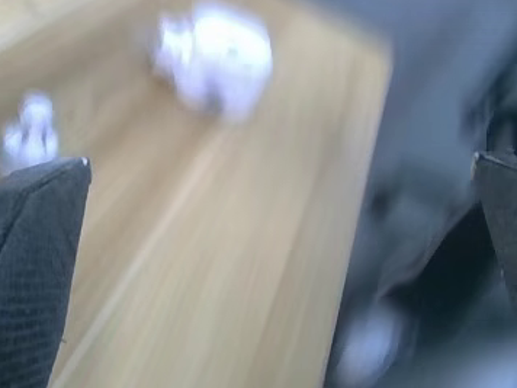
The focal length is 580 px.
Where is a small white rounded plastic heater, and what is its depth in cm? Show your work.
Pixel: (214, 58)
Endpoints: (157, 38), (270, 76)
Apparent size = √((270 − 157)² + (76 − 38)²) = 119 px
Real size ≈ 8.0 cm
Distance from the camera = focal length × real size ÷ apparent size = 580 × 8.0 ÷ 119 = 39.0 cm
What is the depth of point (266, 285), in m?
0.291
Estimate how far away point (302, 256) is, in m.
0.318
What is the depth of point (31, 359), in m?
0.071
